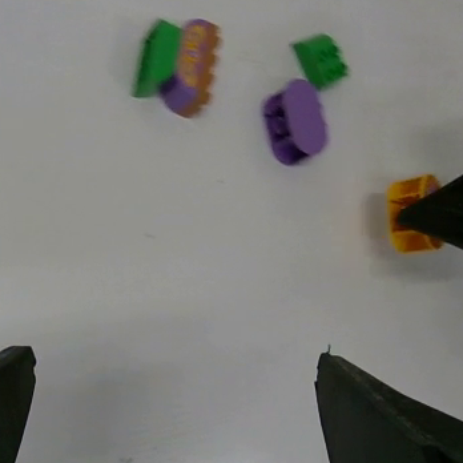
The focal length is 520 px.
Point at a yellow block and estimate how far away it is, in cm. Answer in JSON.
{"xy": [407, 192], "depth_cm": 43.6}
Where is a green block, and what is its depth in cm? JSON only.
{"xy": [158, 56], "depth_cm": 36.6}
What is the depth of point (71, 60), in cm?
36.9
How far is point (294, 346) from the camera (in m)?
0.44
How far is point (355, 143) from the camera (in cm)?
48.7
